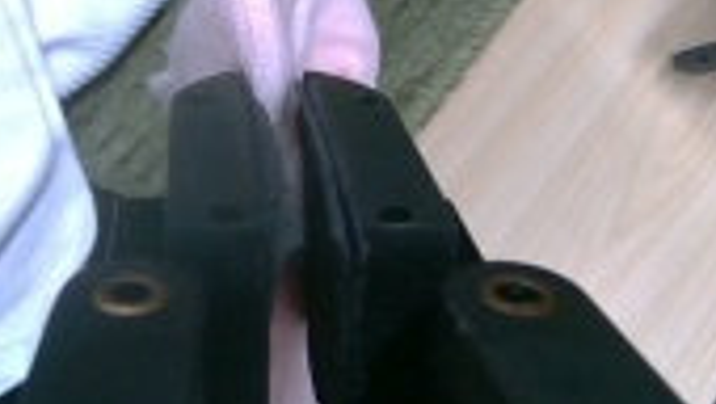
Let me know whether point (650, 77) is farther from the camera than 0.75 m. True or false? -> false
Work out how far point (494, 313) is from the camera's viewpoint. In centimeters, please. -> The depth is 7.4 cm.
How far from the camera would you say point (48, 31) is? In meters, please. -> Looks like 0.284 m.
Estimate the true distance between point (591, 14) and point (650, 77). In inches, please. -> Best guess: 1.5 in.
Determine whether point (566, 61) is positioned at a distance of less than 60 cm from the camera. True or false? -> true
